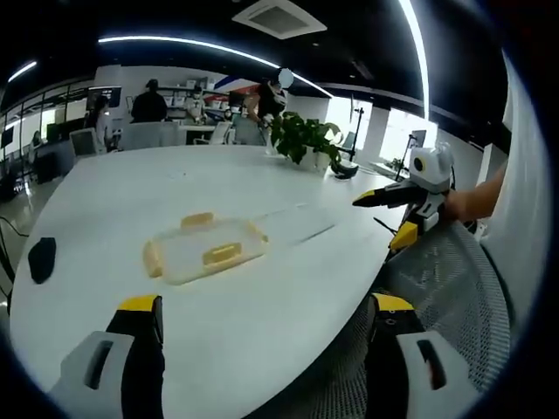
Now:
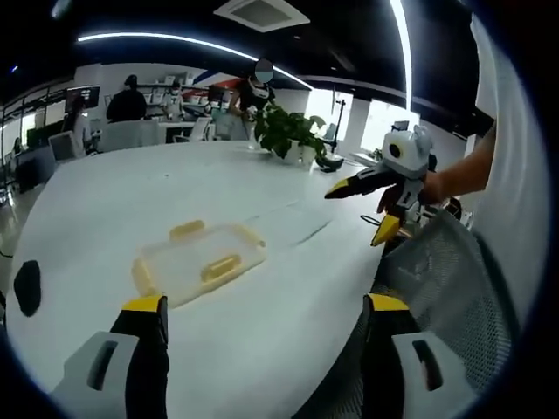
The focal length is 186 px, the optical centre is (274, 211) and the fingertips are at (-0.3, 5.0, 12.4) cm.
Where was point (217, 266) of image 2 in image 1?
[219, 251]
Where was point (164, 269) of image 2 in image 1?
[172, 252]
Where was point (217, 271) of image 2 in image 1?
[219, 255]
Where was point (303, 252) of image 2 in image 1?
[306, 249]
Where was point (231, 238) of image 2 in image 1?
[237, 232]
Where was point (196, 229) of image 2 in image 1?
[206, 220]
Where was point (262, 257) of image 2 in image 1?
[265, 251]
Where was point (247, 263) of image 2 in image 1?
[249, 253]
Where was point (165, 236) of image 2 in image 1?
[176, 224]
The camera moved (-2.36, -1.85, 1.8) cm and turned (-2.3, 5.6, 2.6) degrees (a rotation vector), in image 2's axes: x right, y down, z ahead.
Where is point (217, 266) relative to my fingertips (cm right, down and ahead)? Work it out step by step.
In image 1: (219, 251)
Lens distortion: small
With the camera's turn undone = (219, 251) rotated by (2.3, -5.6, -2.6) degrees = (201, 247)
Shift in y = 247 - 266 = -19 px
Pixels from centre = 247 - 211 = 36 px
Depth = (focal length * move down - pixels from centre * move ahead) / shift = (186 * (-1.85) - 36 * 1.8) / (-19) = (-344.1 - 64.8) / (-19) = -408.9 / (-19) = 21.5 cm
Right of the camera ~ -7.0 cm
Down from the camera ~ 6.8 cm
From the fingertips = (right, down, depth) - fingertips = (-7.0, 6.8, 21.5) - (-0.3, 5.0, 12.4) = (-6.7, 1.8, 9.1) cm
Would the fingertips close on that exact spot? no
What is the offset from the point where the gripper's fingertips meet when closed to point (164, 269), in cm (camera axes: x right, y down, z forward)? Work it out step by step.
In image 1: (172, 252)
Lens distortion: too large to triangulate
Depth by eye ~ 21.3 cm
Right of the camera ~ -15.2 cm
Down from the camera ~ 8.0 cm
From the fingertips = (right, down, depth) - fingertips = (-15.2, 8.0, 21.3) - (-0.3, 5.0, 12.4) = (-14.9, 3.0, 8.9) cm
Would the fingertips close on that exact spot? no
